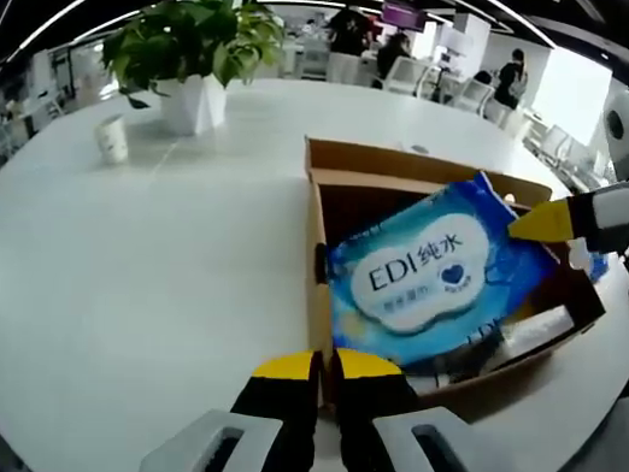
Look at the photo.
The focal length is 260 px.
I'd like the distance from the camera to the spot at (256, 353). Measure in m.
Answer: 0.184 m
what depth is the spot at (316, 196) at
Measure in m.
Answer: 0.166 m
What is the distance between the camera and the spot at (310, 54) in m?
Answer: 2.428 m
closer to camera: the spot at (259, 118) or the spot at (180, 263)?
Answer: The spot at (180, 263)
